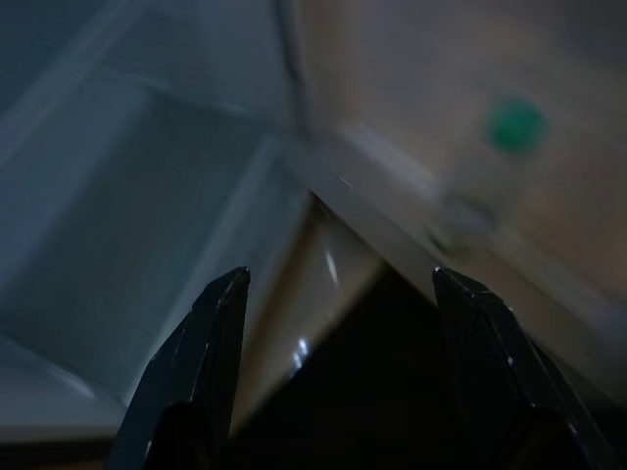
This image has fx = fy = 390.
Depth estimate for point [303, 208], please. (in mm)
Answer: 737 mm
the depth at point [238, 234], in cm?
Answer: 52.3 cm
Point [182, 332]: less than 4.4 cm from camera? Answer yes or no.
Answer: no
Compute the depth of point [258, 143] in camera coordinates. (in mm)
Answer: 537 mm
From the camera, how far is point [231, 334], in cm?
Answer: 8.8 cm
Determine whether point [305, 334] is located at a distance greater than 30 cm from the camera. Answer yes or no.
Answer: yes
